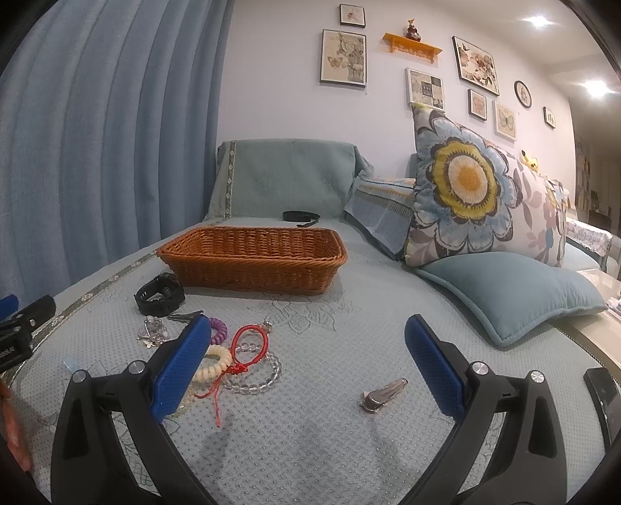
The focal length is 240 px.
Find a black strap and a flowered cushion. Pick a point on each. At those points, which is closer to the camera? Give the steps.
Black strap: at (294, 216), depth ≈ 113.9 cm
Flowered cushion: at (477, 200), depth ≈ 39.5 cm
Comparison: 39.5 < 113.9
Answer: flowered cushion
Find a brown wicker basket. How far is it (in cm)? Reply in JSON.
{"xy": [270, 260], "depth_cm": 29.9}
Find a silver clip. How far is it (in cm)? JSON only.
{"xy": [376, 398], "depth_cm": 15.5}
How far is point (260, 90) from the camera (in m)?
1.24
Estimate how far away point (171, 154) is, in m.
0.81
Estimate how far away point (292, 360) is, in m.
0.21
